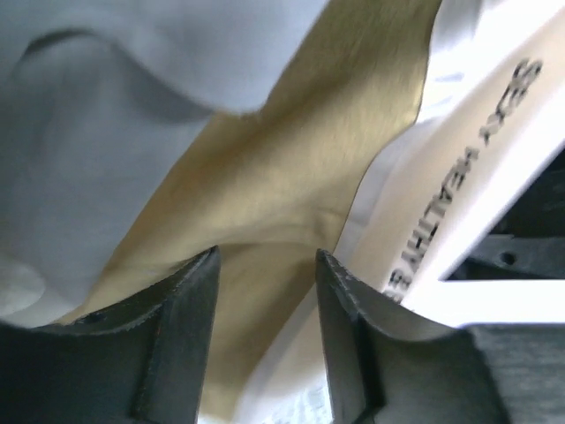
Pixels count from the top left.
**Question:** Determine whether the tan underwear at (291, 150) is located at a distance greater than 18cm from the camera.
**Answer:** No

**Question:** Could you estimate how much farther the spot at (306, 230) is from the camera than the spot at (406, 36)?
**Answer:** 3.2cm

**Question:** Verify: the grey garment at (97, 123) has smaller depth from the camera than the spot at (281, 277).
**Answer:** Yes

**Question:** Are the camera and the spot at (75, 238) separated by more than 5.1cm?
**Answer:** Yes

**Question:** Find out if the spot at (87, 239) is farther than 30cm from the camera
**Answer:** No

